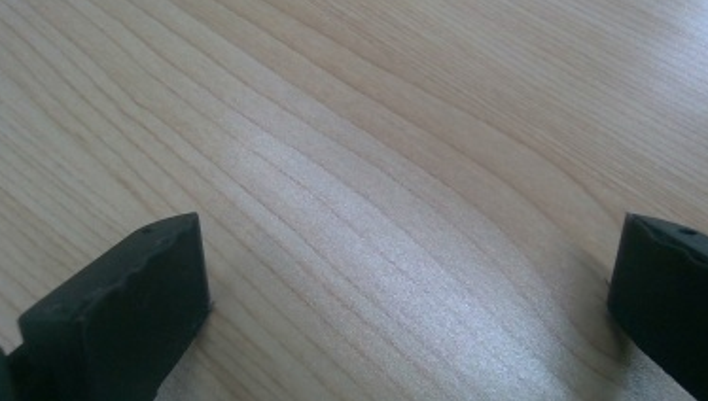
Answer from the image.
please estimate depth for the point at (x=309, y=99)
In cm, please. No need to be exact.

Maybe 12 cm.

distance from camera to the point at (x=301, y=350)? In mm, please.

Somewhere near 92 mm.

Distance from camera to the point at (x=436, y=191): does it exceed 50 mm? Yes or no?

Yes.

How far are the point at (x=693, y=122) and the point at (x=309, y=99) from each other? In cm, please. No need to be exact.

It's about 11 cm.

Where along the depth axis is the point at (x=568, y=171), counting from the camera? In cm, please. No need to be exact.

Close to 11 cm.

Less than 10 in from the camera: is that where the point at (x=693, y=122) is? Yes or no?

Yes.

